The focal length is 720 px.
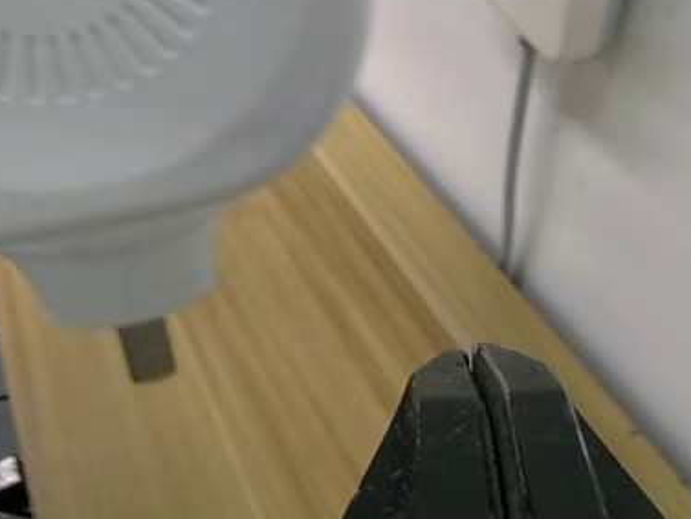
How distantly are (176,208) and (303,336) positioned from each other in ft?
1.140

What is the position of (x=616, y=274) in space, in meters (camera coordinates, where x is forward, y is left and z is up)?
(0.352, -0.138, -0.007)

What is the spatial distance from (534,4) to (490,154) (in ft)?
0.505

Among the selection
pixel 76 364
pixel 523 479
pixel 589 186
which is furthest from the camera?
pixel 76 364

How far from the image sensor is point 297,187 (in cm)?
52.6

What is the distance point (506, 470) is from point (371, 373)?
0.342 m

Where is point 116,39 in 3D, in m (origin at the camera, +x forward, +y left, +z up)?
(0.077, 0.023, 0.023)

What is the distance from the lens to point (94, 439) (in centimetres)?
39.2

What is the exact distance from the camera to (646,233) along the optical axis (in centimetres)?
31.9

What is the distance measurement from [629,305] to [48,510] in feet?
1.021

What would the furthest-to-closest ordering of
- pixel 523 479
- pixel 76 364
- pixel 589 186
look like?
pixel 76 364
pixel 589 186
pixel 523 479

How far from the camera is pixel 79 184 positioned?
77 millimetres

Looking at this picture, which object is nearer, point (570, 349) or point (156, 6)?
point (156, 6)

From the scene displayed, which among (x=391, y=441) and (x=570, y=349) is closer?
(x=391, y=441)

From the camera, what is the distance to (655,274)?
12.71 inches

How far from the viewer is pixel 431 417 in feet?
0.243

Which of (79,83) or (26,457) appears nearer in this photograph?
(79,83)

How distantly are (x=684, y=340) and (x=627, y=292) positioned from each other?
0.127 ft

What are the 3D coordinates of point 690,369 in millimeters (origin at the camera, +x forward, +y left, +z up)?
(325, -164, -52)

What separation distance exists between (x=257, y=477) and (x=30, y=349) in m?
0.170

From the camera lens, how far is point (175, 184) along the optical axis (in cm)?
8.1

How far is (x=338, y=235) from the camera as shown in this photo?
1.604ft

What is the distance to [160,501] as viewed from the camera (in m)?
0.363
